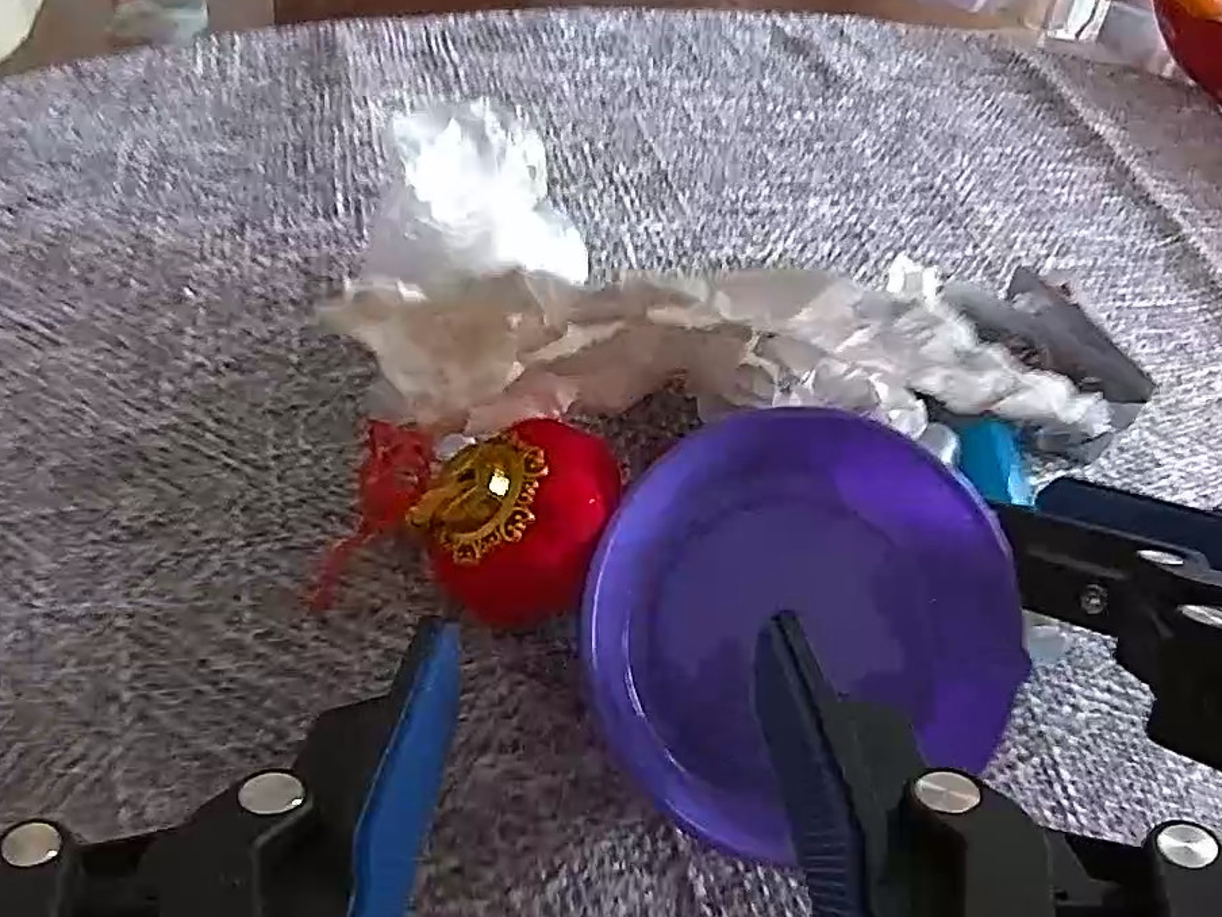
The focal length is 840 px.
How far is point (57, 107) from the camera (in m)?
0.219
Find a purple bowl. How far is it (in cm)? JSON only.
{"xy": [825, 515], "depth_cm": 14.0}
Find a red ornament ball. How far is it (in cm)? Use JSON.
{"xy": [517, 510], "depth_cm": 13.2}
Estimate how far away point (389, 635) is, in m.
0.143
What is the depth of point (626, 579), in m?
0.133
